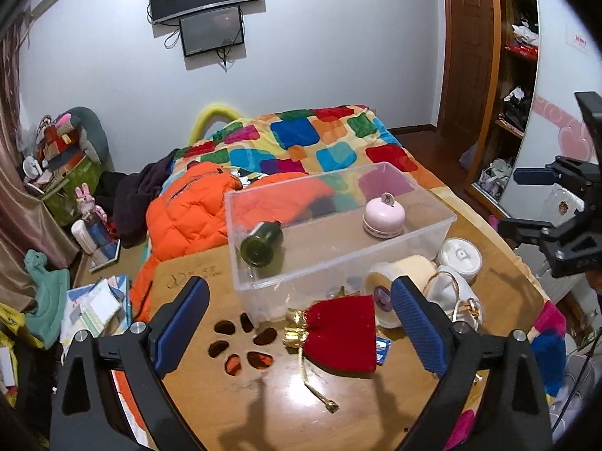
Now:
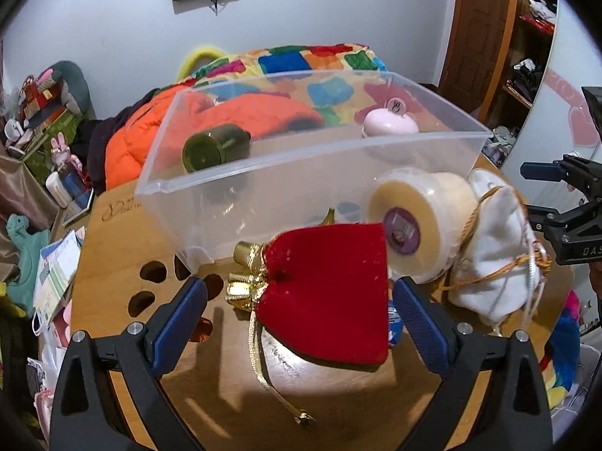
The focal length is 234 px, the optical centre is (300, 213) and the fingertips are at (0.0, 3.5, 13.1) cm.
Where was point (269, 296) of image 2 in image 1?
[309, 339]
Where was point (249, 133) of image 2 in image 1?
[279, 222]
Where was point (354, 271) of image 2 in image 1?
[356, 322]
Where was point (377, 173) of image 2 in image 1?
[369, 264]
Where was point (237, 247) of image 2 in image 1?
[287, 312]
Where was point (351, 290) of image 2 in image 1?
[355, 333]
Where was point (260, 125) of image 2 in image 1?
[287, 213]
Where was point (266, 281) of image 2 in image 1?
[307, 331]
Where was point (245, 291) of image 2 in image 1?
[295, 337]
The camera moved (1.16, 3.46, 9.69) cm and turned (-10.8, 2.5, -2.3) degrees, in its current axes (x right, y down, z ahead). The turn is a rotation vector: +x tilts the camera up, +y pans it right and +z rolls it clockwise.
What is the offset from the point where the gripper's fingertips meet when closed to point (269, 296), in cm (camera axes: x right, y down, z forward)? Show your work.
Match in image 1: (309, 339)
Lens distortion: too large to triangulate
Estimated depth: about 11.1 cm
Right of the camera: about -1.6 cm
Down from the camera: about 4.2 cm
From the fingertips = (right, down, depth) - fingertips = (-1.6, 4.2, 11.1) - (0.0, 3.5, 13.1) = (-1.6, 0.7, -2.0) cm
If I closed now, would that point be between the fingertips? yes
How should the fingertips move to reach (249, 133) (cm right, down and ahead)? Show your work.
Match in image 1: (279, 222)
Lens distortion: too large to triangulate
Estimated depth: about 24.3 cm
Right of the camera: about -5.7 cm
Down from the camera: about -8.8 cm
From the fingertips = (right, down, depth) - fingertips = (-5.7, -8.8, 24.3) - (0.0, 3.5, 13.1) = (-5.7, -12.3, 11.2) cm
If I closed now, would that point be between the fingertips? no
